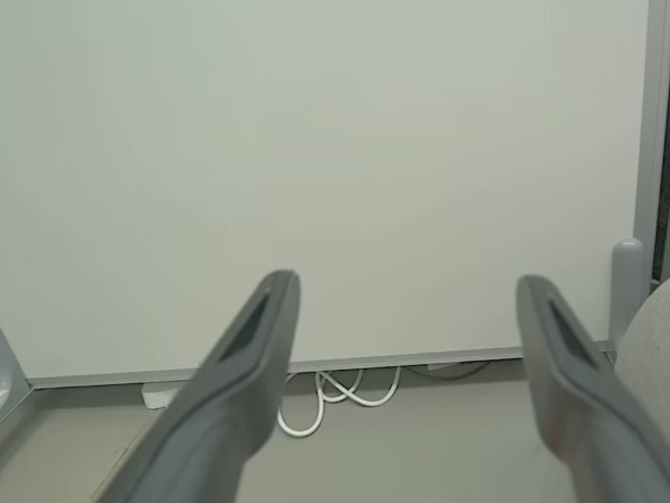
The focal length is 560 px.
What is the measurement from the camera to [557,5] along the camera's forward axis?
0.588m

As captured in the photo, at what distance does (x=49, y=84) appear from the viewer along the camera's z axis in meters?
0.733

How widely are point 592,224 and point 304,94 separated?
0.404m

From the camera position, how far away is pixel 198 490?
0.229ft

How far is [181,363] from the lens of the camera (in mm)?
900

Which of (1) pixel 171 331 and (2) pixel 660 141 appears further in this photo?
(1) pixel 171 331

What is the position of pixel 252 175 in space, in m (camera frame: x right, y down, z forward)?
(-0.106, -0.098, 0.741)

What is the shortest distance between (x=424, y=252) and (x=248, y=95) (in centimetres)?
30.0

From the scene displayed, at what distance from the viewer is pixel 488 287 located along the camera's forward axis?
756 millimetres

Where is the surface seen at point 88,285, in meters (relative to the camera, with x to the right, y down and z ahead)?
(-0.358, 0.050, 0.861)

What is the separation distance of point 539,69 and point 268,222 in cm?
39.6

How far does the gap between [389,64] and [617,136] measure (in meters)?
0.291

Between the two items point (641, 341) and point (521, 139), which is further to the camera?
point (521, 139)

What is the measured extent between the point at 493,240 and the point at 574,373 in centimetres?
67.1

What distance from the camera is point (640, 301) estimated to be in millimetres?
725

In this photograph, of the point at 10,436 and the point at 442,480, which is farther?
the point at 10,436

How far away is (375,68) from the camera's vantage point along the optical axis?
2.146 feet

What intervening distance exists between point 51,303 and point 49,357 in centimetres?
11.0

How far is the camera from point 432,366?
2.942ft

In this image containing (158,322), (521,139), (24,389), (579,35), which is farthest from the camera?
(24,389)

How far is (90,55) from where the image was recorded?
27.86 inches

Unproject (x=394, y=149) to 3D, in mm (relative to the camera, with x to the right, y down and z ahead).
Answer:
(75, -128, 693)

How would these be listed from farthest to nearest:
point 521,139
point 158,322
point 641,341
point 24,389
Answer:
1. point 24,389
2. point 158,322
3. point 521,139
4. point 641,341
